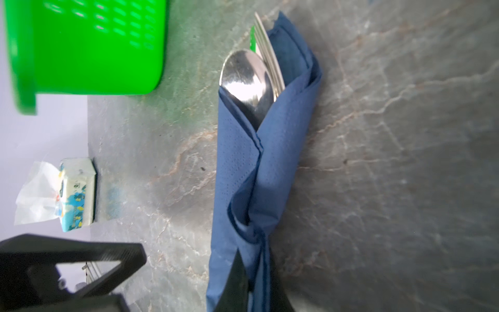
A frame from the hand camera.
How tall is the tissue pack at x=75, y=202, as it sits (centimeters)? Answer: It's 5.6 cm tall.
